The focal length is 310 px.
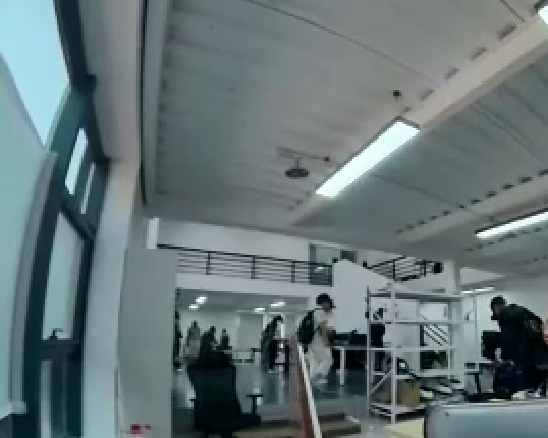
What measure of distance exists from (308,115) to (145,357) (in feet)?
7.317

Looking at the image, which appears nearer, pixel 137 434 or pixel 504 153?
pixel 137 434

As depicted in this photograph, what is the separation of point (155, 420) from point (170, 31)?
259.1cm

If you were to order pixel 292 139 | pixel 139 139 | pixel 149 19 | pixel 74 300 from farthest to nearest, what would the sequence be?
pixel 292 139, pixel 139 139, pixel 74 300, pixel 149 19

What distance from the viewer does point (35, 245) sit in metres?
1.265

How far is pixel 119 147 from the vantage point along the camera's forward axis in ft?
7.863

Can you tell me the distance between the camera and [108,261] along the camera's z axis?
2.205 meters

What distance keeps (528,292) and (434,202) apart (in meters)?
2.811

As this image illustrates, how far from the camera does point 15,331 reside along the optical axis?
108.5cm

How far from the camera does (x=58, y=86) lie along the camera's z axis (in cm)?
147.9

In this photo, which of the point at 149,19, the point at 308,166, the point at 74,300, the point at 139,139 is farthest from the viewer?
the point at 308,166

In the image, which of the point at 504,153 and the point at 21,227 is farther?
the point at 504,153

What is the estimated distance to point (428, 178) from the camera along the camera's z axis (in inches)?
123.83

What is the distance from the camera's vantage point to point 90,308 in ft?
6.647

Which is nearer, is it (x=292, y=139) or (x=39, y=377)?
(x=39, y=377)

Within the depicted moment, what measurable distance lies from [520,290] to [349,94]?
4.782 metres

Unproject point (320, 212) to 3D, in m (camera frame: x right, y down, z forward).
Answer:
(0.627, -0.091, 4.159)

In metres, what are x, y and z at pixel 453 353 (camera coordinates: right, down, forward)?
(2.813, 2.001, 4.018)

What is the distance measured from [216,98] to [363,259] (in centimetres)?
415.7

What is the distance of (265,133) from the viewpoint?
2.694m

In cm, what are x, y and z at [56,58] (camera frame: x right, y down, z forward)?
(-108.6, -85.8, 136.9)

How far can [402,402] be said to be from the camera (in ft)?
11.165

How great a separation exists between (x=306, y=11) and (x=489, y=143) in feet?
6.533
